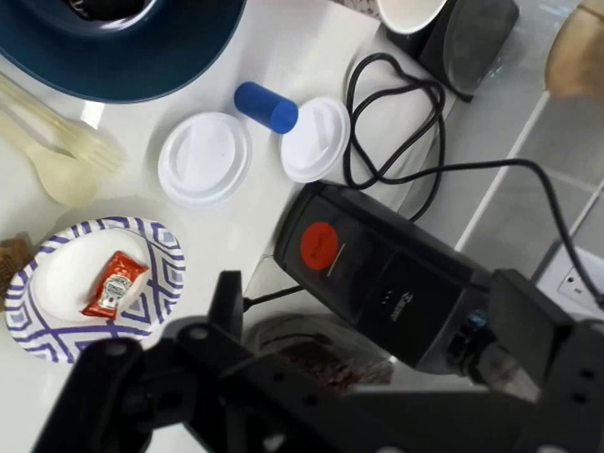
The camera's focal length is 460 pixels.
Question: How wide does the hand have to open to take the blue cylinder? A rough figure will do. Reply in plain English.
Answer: Around 0.03 m, I'd say.

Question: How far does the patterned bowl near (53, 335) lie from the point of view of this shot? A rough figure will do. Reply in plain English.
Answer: The patterned bowl near (53, 335) sits about 0.41 m away.

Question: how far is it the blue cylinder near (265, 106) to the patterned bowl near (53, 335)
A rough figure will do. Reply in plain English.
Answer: The distance is about 0.27 m.

